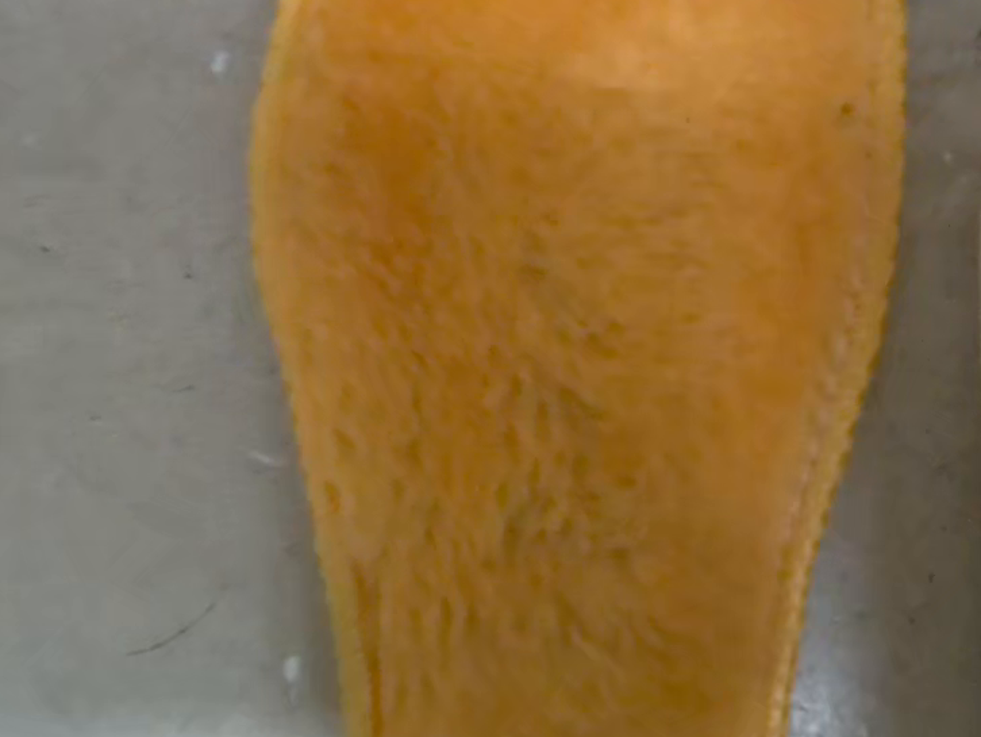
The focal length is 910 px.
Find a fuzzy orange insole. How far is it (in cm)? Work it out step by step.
Location: (576, 248)
Opposite edges: (280, 355), (877, 355)
Span in pixels = 877 - 280 = 597 px
Physical span ~ 7.6 cm
Distance from the camera = focal length * physical span / span in pixels = 910 * 7.6 / 597 = 11.6 cm
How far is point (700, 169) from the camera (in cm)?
11.2
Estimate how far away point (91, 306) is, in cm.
11.9
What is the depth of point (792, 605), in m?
0.12
